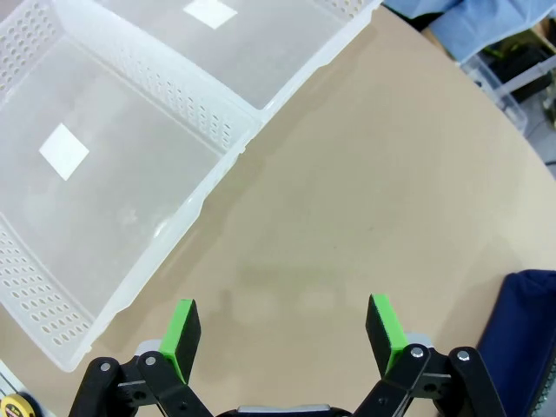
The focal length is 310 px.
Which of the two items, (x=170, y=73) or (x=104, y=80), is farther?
(x=104, y=80)

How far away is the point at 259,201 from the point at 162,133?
0.106 metres

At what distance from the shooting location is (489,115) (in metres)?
0.326

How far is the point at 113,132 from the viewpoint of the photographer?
25.2 centimetres

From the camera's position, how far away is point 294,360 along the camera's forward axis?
0.251 meters

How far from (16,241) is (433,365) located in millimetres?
325

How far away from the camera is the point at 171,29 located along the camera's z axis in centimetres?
27.6

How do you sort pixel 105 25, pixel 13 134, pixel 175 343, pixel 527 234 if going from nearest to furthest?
pixel 175 343 → pixel 105 25 → pixel 13 134 → pixel 527 234

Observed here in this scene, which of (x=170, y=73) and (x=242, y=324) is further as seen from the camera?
(x=242, y=324)

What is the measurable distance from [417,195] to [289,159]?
0.430 feet

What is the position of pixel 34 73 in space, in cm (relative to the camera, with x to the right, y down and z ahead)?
(-26.7, -15.4, 24.5)

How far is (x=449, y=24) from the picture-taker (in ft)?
1.183

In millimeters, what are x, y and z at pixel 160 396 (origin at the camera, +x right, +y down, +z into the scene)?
(-36, 56, 82)

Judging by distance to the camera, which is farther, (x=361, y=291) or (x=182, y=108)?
(x=361, y=291)

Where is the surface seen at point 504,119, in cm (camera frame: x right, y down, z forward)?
(30.1, -12.6, 33.0)

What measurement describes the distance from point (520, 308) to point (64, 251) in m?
0.457

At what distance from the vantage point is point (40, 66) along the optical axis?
0.811 ft

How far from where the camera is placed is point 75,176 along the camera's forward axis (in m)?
0.242

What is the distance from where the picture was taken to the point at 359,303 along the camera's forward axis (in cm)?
26.7

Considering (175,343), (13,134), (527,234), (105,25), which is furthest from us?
(527,234)

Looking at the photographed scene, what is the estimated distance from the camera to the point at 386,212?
283 millimetres

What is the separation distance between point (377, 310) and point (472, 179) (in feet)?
0.855

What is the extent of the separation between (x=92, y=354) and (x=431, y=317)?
319 mm
